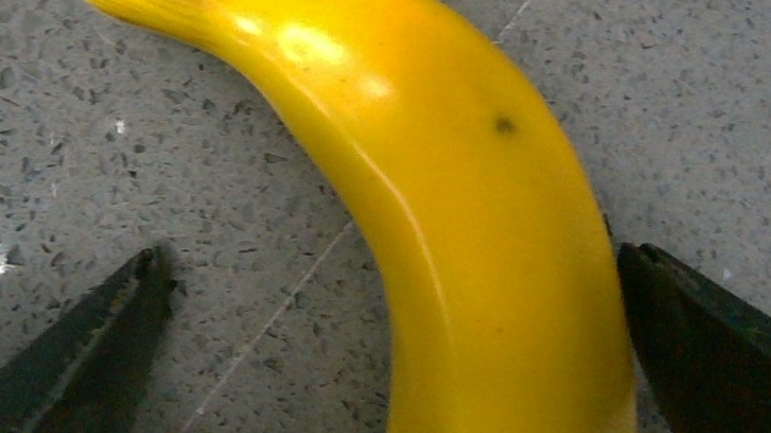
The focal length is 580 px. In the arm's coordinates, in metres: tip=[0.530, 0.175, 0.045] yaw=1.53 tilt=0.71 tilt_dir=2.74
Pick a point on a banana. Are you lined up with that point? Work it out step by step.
Banana: at (451, 165)
Where the gripper would land if lowered straight down: (371, 261)
Error right in the picture ≈ 0.004 m
Error up in the picture ≈ 0.016 m
Picture right, in the arm's axes = (cos(yaw), sin(yaw)) = (cos(1.53), sin(1.53)) = (0.041, 0.999)
Picture up, in the arm's axes = (-sin(yaw), cos(yaw)) = (-0.999, 0.041)
Move = error right × picture right + error up × picture up = 0.004 × (0.041, 0.999) + 0.016 × (-0.999, 0.041) = (-0.016, 0.005) m
Target = tip + move = (0.530, 0.175) + (-0.016, 0.005) = (0.514, 0.180) m
Length of the move = √((-0.016)² + 0.005²) = 0.017 m
Lined up (within 0.02 m)? 0.017 < 0.02, so yes
